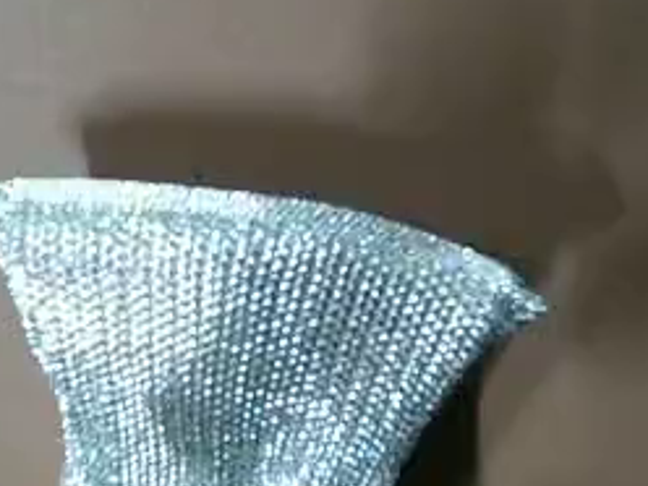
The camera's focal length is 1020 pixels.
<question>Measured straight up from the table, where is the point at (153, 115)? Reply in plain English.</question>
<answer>The point at (153, 115) is 0.0 centimetres above the table.</answer>
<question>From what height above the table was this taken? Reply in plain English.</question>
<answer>The camera is 16.1 centimetres above the table.</answer>
